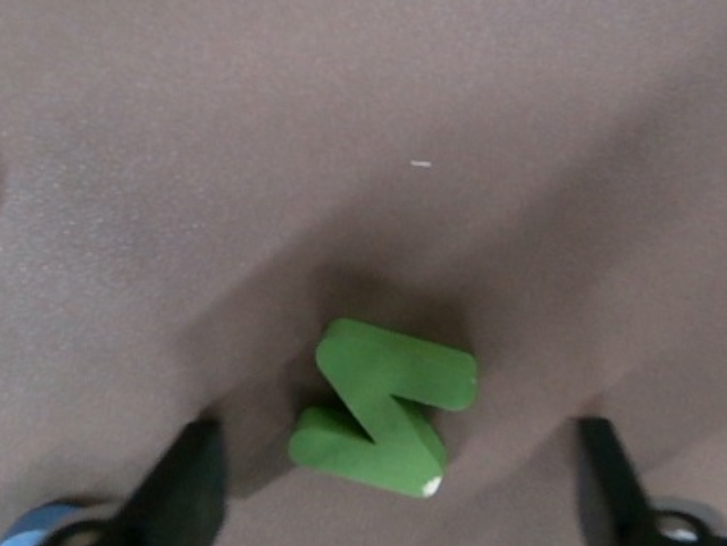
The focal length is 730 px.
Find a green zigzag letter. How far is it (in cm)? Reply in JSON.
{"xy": [381, 371], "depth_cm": 13.6}
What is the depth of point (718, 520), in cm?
15.5
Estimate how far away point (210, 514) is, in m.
0.143
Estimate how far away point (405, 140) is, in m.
0.137
